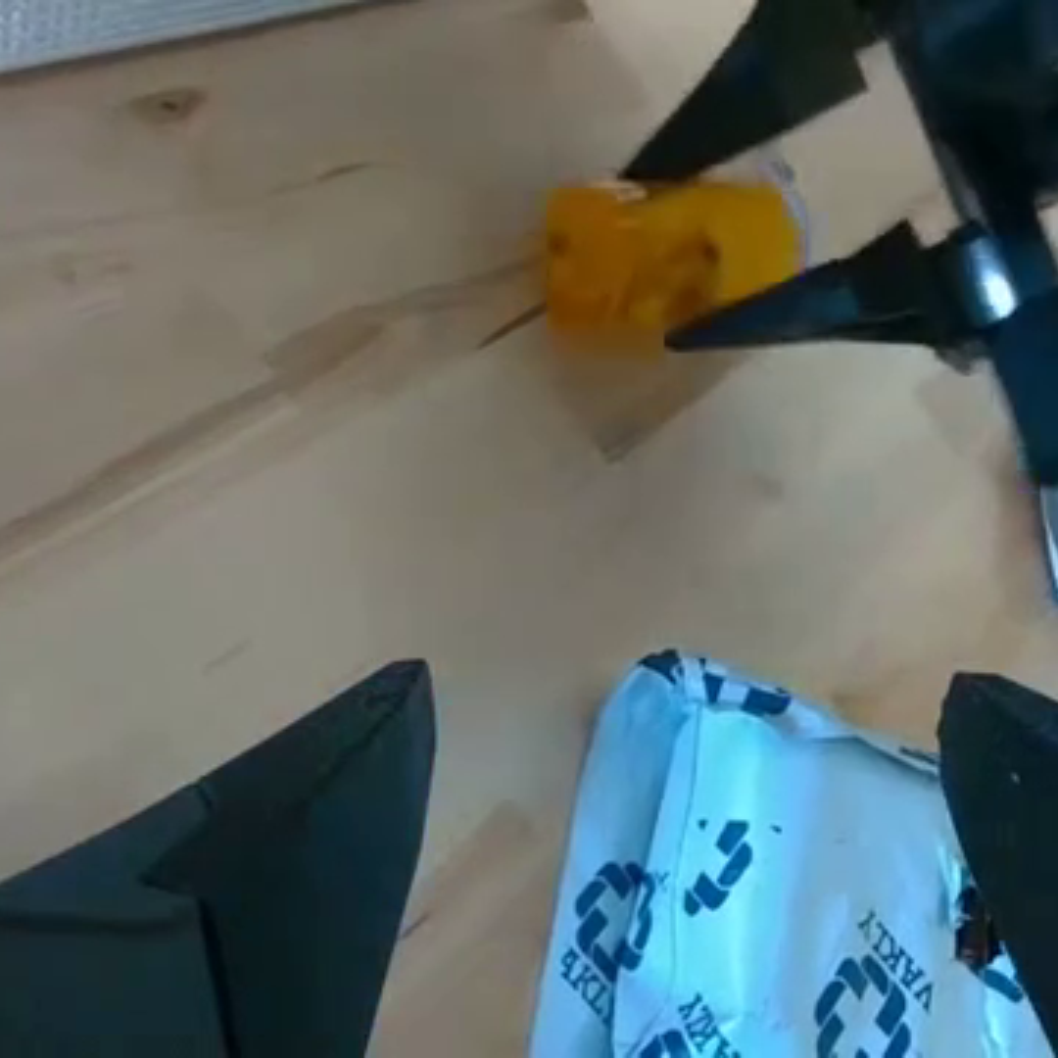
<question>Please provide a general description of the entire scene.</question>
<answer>Two dark, pointed gripper fingers in the upper right are positioned around an orange, translucent container above a pale wooden surface. A crinkled white package printed with dark blue lettering and ring-like logos lies at the lower right. Two more dark gripper fingers extend into view from the lower edges, and part of a grey, textured object is visible at the upper left.</answer>
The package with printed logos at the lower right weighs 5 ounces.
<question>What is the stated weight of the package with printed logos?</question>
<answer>The package with printed logos weighs 5 ounces.</answer>
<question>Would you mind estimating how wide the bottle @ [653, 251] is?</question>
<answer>about 3.6 centimeters</answer>
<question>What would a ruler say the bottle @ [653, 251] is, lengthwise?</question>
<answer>about 7.0 centimeters</answer>
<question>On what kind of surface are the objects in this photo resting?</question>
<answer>The objects are resting on a pale wooden surface with visible grain and knots.</answer>
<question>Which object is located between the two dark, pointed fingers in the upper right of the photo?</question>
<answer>An orange, translucent container</answer>
